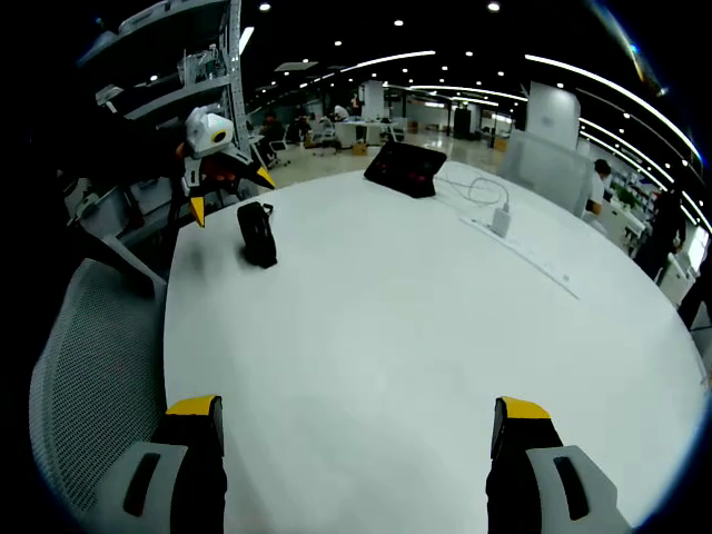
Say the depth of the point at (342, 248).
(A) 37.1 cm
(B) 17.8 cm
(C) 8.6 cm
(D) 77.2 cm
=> (A)
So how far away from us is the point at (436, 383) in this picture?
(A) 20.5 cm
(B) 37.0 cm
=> (A)
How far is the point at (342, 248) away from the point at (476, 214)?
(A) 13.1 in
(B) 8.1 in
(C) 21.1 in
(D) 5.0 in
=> (A)
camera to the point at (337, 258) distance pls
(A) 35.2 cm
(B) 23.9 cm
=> (A)
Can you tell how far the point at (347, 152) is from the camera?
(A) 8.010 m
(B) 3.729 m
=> (B)
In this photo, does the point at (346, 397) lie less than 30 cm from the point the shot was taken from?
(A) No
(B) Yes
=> (B)
